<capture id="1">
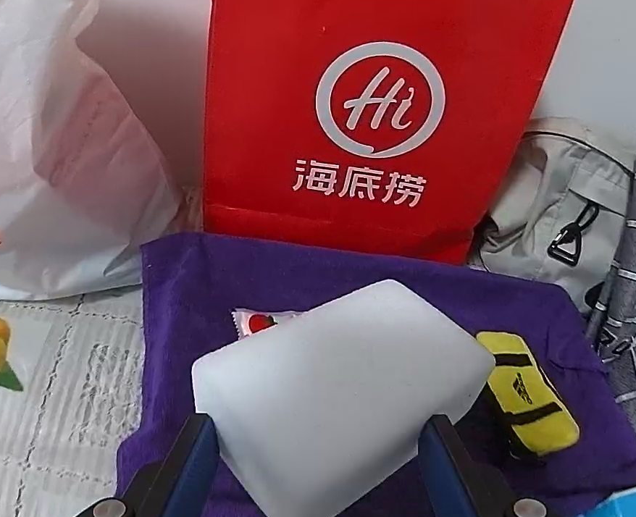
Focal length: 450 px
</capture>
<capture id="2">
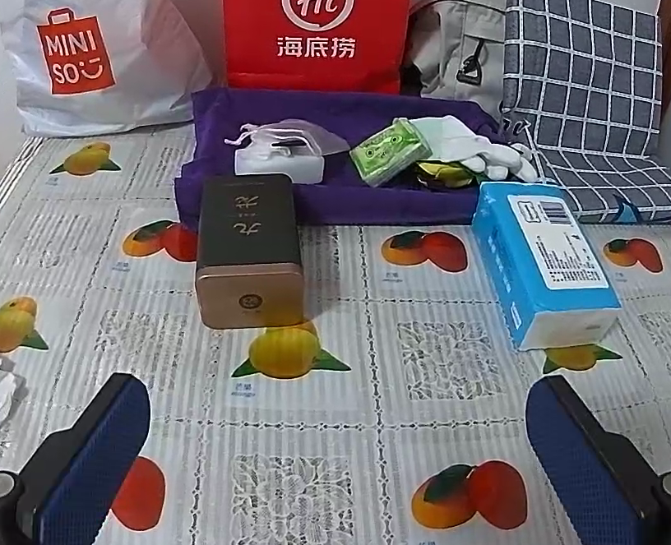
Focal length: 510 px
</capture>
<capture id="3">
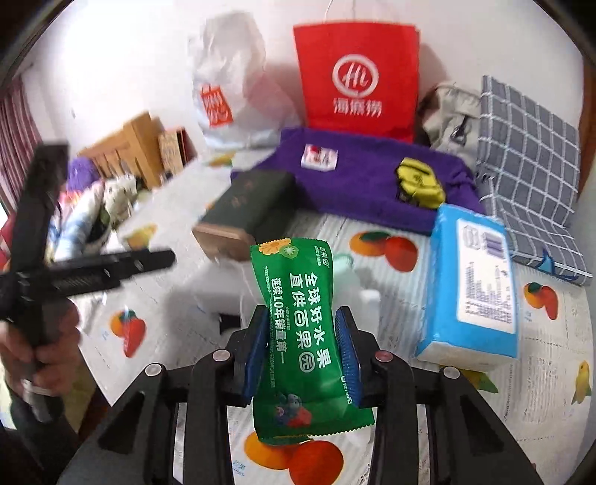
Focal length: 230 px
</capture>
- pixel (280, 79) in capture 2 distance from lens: 60.5 cm
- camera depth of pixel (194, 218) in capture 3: 34.0 cm
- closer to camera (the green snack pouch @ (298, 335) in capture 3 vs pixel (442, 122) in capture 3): the green snack pouch @ (298, 335) in capture 3
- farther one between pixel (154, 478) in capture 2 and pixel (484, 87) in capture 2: pixel (484, 87) in capture 2
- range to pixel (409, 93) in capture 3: 30.2 cm
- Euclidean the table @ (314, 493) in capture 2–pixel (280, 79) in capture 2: 49.1 cm
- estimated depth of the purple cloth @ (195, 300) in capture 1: 28.5 cm
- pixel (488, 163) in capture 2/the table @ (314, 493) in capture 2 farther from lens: pixel (488, 163) in capture 2
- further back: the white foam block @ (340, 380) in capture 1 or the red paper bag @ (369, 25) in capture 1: the red paper bag
